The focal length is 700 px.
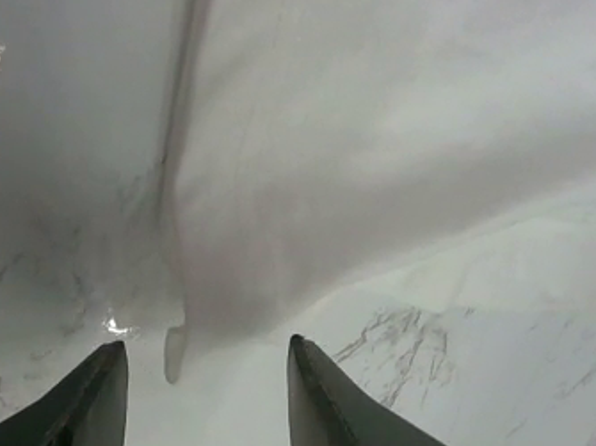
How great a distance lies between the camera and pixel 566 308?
305mm

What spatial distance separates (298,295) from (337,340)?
1.20 inches

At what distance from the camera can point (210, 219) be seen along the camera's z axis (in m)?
0.161

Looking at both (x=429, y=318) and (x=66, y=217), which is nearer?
(x=66, y=217)

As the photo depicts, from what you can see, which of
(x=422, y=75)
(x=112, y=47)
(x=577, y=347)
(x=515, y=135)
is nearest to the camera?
(x=112, y=47)

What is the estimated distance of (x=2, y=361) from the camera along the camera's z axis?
0.139 metres

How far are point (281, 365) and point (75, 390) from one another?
9.9 centimetres

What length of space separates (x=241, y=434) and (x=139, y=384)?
4.6 centimetres

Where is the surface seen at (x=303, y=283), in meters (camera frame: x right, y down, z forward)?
(0.001, 0.016, 0.189)

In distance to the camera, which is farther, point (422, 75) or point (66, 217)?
point (422, 75)

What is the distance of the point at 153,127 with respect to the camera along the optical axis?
0.142 metres

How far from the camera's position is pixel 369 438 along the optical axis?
3.60 inches

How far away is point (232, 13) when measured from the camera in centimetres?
14.4

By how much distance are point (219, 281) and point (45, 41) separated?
0.239ft

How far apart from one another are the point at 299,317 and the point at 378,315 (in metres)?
0.035

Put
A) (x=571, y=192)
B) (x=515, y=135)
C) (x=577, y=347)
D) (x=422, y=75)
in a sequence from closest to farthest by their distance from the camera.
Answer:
1. (x=422, y=75)
2. (x=515, y=135)
3. (x=571, y=192)
4. (x=577, y=347)

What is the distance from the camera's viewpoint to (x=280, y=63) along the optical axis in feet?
0.515

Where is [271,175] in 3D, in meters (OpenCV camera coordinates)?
(-0.007, -0.011, 0.168)

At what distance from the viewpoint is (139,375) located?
16.6 centimetres

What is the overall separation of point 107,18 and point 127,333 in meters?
0.070

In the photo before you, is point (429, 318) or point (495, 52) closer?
point (495, 52)

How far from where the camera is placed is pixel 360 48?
0.171 meters

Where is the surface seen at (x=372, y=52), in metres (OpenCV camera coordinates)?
(0.017, -0.041, 0.174)
